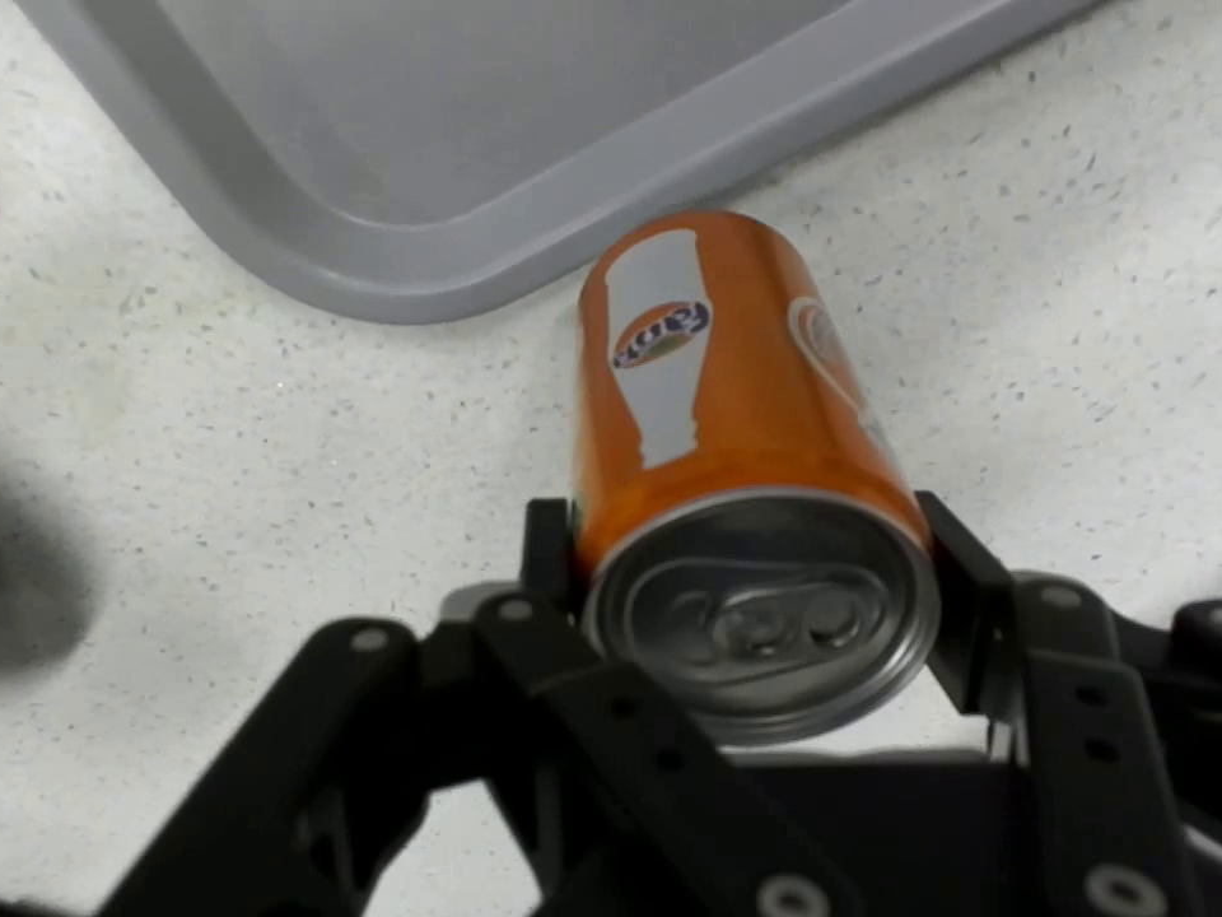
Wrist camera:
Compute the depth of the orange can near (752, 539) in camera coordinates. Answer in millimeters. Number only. 140
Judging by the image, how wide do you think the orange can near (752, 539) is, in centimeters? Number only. 5.3
